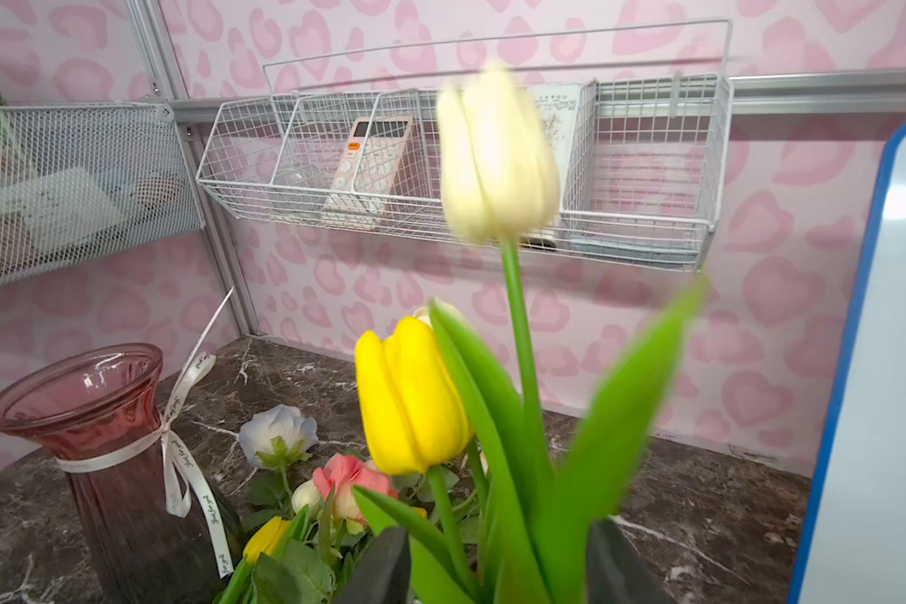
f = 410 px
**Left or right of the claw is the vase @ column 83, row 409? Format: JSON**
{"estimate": "left"}

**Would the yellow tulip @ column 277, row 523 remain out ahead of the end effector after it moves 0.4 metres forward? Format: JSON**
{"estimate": false}

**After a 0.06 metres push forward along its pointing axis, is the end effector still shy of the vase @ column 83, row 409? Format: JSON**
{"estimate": true}

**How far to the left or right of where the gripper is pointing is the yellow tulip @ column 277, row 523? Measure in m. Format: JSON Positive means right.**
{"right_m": -0.217}

